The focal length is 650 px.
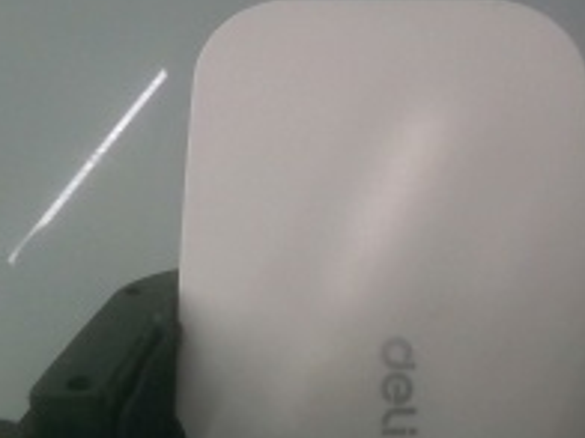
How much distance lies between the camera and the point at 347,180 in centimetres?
8.8

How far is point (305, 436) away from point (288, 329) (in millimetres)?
14

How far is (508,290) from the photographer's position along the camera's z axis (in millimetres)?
83

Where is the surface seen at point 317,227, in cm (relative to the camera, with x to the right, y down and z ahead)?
(0.3, 0.1, 8.6)

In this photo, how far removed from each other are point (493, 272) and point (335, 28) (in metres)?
0.042

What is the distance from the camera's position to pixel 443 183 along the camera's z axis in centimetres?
8.7

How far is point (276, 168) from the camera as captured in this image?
8.9 centimetres

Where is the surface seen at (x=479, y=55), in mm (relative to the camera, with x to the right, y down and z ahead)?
(27, -23, 94)

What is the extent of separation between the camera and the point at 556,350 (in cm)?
8.1

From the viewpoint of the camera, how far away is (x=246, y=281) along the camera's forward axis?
0.085 m

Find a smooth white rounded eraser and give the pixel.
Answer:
[392, 335]

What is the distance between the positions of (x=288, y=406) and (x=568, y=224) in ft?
0.146

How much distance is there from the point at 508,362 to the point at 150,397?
0.044 m

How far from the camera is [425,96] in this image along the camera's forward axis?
0.092 meters

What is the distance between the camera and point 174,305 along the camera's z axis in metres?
0.086
